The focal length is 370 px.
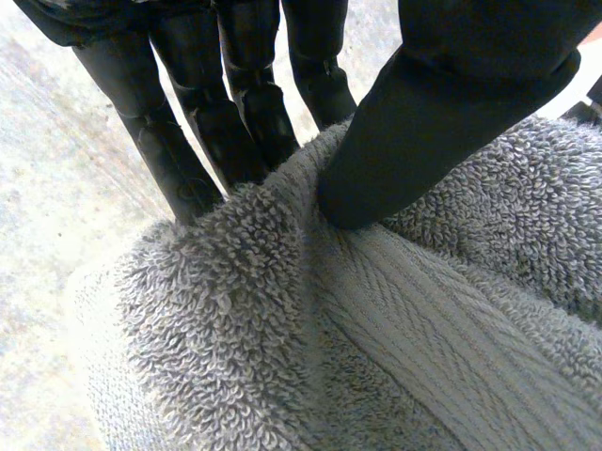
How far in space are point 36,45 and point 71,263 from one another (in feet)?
1.168

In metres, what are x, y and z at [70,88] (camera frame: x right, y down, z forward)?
(-0.387, -0.234, 0.611)

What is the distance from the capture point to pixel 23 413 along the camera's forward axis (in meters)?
0.581

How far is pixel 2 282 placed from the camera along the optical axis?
56.5 cm

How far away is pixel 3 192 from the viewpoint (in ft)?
1.852

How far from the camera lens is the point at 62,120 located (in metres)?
0.606

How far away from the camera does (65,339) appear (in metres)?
0.610

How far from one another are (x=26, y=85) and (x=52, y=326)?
38.9 centimetres

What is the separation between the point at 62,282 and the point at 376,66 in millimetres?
888

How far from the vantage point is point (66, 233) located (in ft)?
2.000

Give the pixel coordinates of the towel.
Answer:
[395, 339]

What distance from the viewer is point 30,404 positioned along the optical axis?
58.6 centimetres

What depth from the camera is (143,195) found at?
675 millimetres

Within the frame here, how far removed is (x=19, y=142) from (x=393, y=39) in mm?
918

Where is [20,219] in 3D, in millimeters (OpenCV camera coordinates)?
(-444, -15, 576)
